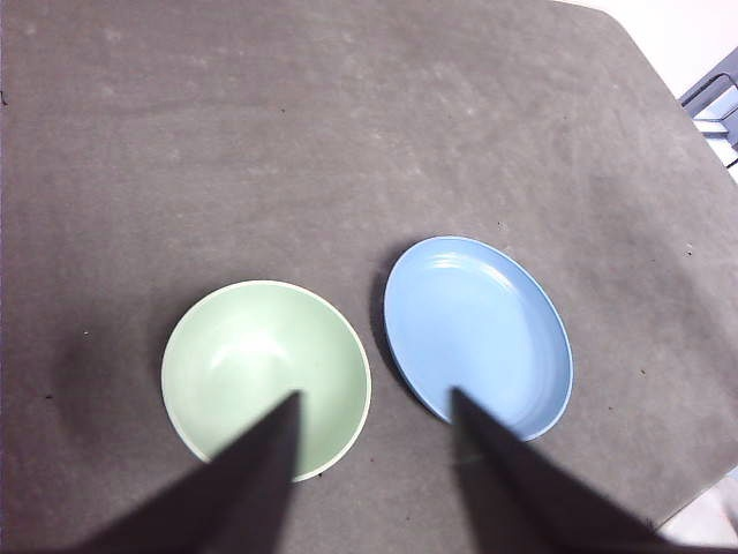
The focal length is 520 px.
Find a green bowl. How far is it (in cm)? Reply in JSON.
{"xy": [260, 341], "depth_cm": 39.8}
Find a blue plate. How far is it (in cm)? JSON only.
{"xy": [473, 323], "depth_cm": 49.8}
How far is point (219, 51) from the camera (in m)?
0.542
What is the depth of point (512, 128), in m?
0.710
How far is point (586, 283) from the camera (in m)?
0.615
